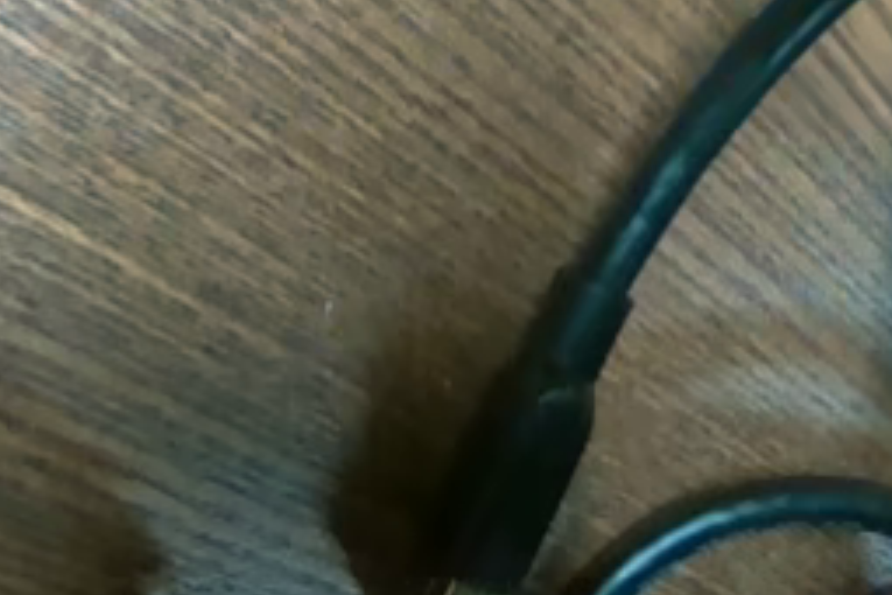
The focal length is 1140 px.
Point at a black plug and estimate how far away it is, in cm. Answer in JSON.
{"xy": [522, 446], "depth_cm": 10.7}
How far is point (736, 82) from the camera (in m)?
0.114
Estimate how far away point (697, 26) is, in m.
0.111
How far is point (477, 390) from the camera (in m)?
0.110
